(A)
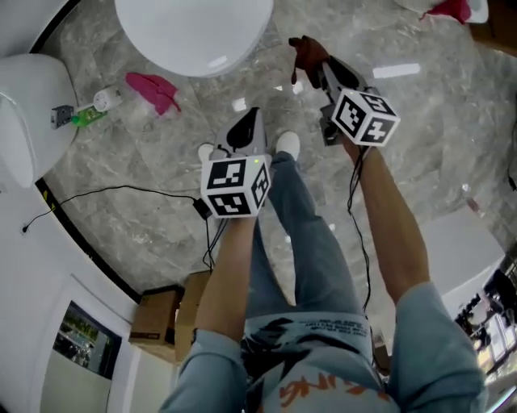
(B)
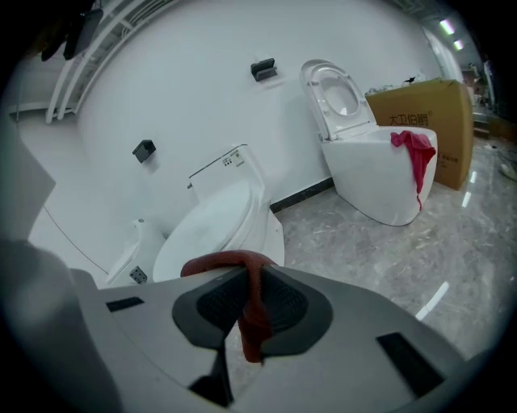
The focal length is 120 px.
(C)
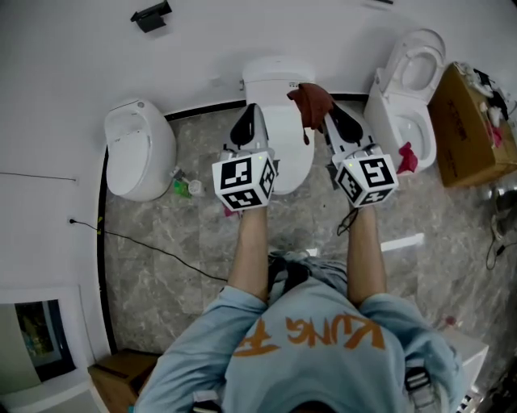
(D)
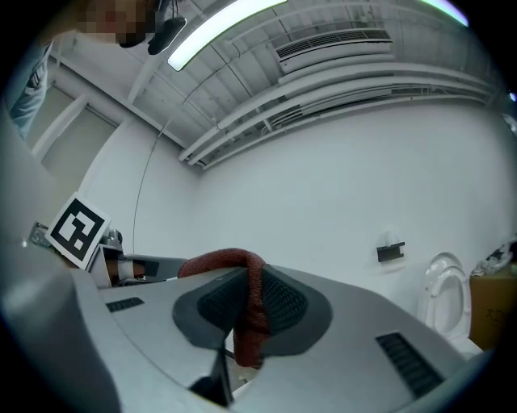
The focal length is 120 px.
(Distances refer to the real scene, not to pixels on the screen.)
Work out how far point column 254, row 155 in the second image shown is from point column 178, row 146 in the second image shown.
about 24.8 inches
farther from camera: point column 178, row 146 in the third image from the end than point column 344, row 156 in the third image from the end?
yes
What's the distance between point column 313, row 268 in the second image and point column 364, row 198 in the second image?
about 18.6 inches
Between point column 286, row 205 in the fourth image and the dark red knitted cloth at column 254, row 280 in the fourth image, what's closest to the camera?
the dark red knitted cloth at column 254, row 280 in the fourth image
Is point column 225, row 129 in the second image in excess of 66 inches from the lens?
no
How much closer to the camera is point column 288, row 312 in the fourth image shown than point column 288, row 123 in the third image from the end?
28.9 inches
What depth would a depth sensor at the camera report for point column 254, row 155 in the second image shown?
about 35.1 inches
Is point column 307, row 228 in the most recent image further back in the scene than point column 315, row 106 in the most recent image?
no
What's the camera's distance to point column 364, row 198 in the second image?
about 22.0 inches
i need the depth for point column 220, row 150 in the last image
about 81.5 inches
